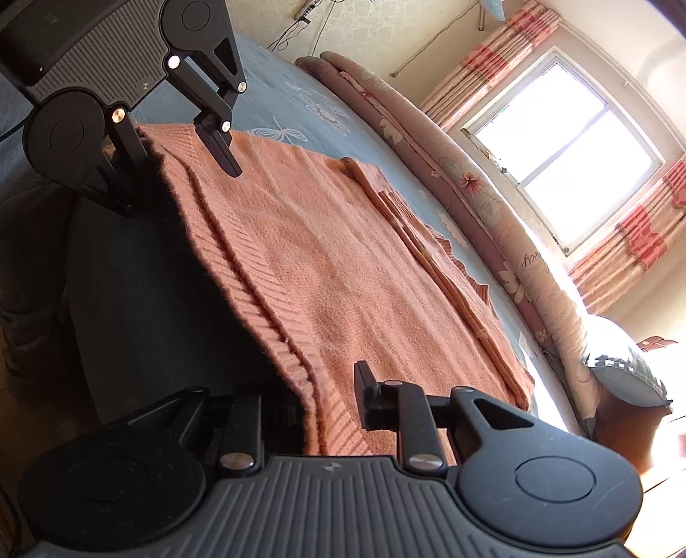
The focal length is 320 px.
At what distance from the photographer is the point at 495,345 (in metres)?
0.41

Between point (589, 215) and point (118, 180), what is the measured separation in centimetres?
295.2

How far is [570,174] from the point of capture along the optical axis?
2002 millimetres

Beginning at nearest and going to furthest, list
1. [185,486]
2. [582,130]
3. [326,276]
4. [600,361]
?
[185,486] < [326,276] < [600,361] < [582,130]

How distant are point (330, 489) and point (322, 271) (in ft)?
0.70

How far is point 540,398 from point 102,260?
71.2 cm

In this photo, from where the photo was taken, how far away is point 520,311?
959mm

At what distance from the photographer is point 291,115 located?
51.8cm

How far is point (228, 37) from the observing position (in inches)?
5.11

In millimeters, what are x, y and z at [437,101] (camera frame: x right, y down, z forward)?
(929, -1701, 2330)

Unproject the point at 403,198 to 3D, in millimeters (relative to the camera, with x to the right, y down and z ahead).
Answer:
(145, -196, 620)

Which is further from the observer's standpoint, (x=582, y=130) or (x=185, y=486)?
(x=582, y=130)

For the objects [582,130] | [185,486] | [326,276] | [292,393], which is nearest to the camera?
[185,486]

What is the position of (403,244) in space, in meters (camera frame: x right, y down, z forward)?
(0.099, -0.072, 0.437)

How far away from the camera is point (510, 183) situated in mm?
2254

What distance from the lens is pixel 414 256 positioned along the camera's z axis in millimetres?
451

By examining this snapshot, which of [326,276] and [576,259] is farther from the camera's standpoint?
[576,259]

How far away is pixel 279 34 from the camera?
1.48 meters

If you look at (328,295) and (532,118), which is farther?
(532,118)

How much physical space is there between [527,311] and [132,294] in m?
1.11

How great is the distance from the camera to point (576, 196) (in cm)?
200.2

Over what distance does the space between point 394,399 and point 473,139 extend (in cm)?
293.0

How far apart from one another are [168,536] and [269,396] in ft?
0.20
